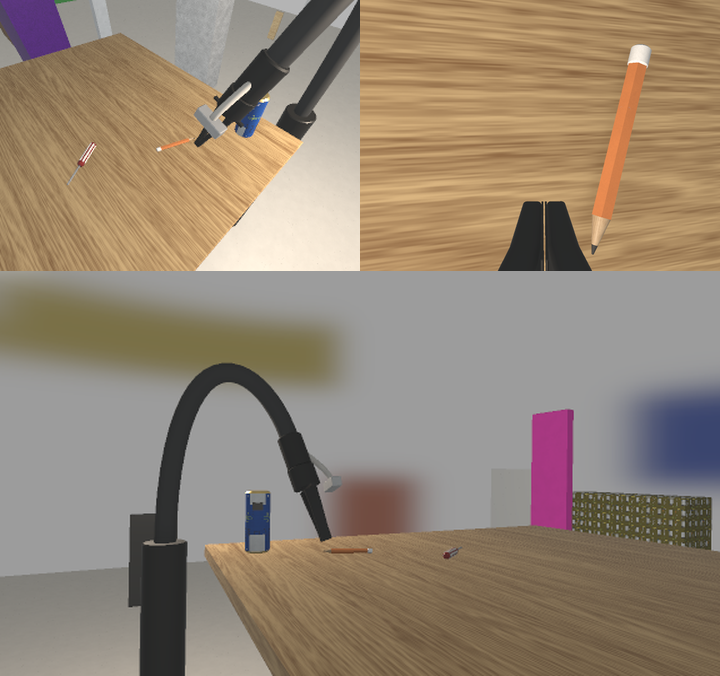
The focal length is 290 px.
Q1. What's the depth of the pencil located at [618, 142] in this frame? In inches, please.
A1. 5.6

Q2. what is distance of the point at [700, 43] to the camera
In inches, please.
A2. 6.9

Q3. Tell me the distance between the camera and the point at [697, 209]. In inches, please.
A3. 6.5

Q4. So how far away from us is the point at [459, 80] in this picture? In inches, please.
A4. 5.2

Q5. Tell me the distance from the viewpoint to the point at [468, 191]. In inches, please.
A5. 5.1

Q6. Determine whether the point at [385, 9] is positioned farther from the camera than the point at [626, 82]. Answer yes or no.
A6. No.

